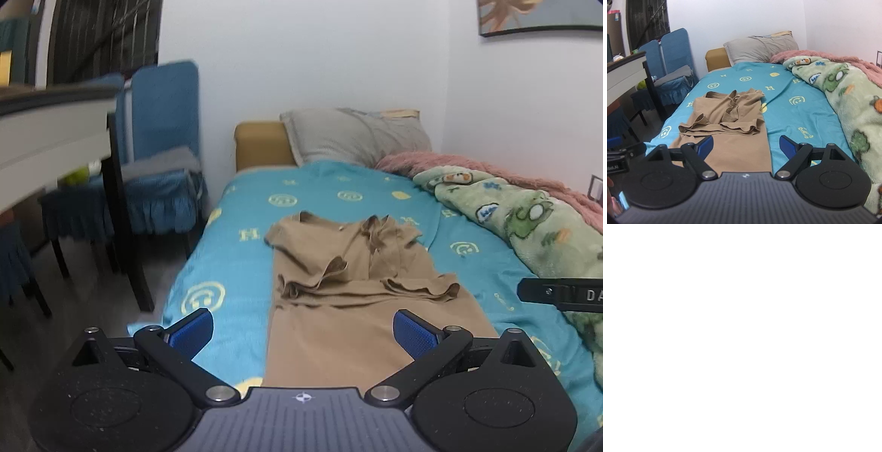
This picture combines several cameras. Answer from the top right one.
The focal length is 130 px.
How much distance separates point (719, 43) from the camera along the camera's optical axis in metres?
1.214

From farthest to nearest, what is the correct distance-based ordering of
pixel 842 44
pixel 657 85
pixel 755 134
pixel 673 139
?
pixel 657 85 > pixel 842 44 > pixel 673 139 > pixel 755 134

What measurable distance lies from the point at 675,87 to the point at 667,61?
19.69 inches

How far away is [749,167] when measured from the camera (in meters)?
0.250

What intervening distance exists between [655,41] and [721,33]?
2.811 ft

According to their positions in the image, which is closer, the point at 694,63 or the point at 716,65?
the point at 716,65

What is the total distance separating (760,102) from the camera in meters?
0.479

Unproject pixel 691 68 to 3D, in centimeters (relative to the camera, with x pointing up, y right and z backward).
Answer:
(41.6, -62.3, -129.1)

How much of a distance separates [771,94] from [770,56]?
63.4 cm

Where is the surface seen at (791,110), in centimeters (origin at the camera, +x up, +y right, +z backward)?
(-1.9, 17.2, -47.3)

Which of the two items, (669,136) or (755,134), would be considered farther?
(669,136)

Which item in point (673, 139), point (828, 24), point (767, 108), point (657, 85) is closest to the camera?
point (673, 139)

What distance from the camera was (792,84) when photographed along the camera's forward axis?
0.667m

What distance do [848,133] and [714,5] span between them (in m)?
1.478

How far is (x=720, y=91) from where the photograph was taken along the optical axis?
67.1 centimetres

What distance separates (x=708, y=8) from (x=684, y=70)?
72.4cm

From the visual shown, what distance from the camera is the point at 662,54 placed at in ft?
4.009

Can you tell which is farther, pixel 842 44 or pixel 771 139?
pixel 842 44

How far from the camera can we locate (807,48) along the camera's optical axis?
1219 millimetres

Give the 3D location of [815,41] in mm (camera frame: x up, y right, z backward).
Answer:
(638, 684, -1022)

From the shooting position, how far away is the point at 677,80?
3.252 ft

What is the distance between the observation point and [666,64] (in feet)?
4.045

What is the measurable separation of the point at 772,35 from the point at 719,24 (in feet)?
1.847
